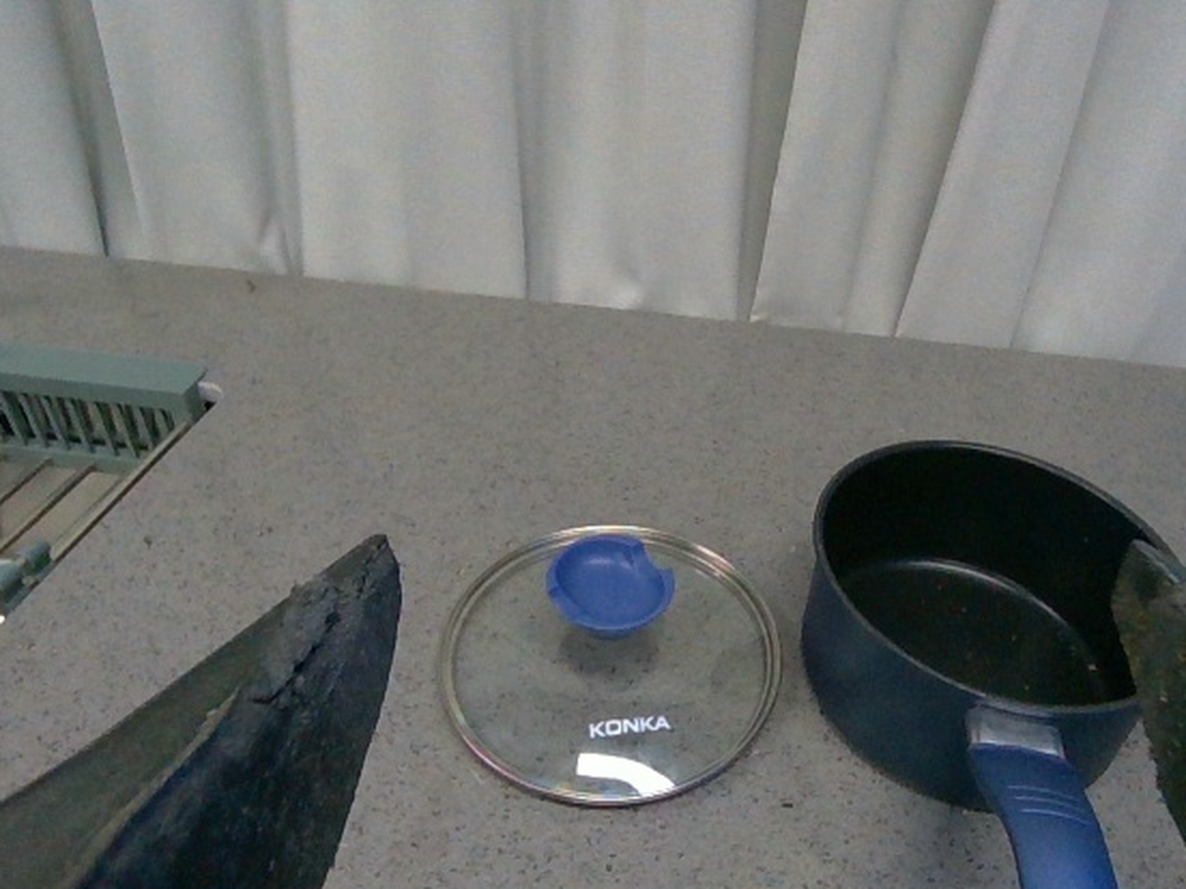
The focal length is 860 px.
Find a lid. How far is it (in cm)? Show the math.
Pixel: (606, 666)
Opposite edges: (439, 667), (780, 667)
Size in the image = 780 - 439 = 341 px
Physical size ≈ 16.6 cm
Depth = focal length × physical size / size in the image = 860 × 16.6 / 341 = 41.9 cm
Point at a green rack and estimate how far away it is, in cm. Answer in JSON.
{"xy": [82, 409], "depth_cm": 61.6}
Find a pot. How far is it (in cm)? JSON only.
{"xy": [901, 666], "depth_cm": 33.0}
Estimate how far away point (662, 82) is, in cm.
63.1
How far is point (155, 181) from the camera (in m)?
0.718
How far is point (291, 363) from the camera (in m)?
0.639
